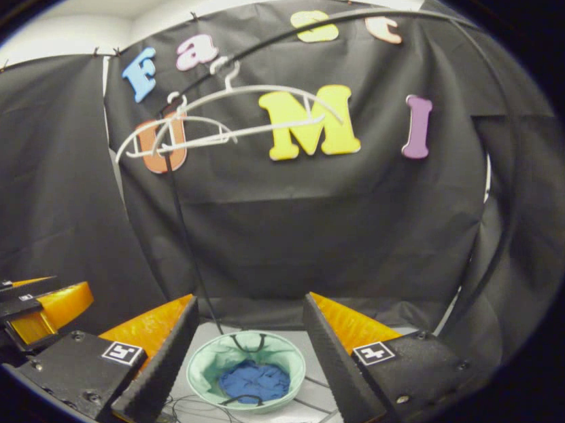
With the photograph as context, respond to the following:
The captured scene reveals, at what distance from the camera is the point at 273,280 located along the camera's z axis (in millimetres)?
1033

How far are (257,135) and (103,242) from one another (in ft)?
3.10

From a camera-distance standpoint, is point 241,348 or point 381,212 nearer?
point 241,348

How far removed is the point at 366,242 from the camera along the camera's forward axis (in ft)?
2.96

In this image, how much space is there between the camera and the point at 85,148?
684 mm

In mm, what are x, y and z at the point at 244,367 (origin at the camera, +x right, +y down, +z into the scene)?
(-110, 646, 589)

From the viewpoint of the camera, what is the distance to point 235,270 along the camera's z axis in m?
1.02

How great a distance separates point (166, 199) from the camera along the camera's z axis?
0.93m

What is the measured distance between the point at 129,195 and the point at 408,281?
1580mm

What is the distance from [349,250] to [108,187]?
48.11 inches

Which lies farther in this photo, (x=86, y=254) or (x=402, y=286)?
(x=402, y=286)

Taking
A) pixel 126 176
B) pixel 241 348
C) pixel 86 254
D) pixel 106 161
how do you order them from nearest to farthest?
pixel 241 348
pixel 86 254
pixel 106 161
pixel 126 176

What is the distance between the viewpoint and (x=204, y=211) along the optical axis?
0.92m

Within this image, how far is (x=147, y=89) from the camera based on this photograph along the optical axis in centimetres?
76.7

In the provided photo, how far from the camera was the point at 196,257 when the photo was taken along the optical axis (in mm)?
1022

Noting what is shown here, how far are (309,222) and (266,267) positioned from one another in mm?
332

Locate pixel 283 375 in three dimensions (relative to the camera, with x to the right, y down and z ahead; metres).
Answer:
(0.033, 0.650, 0.554)
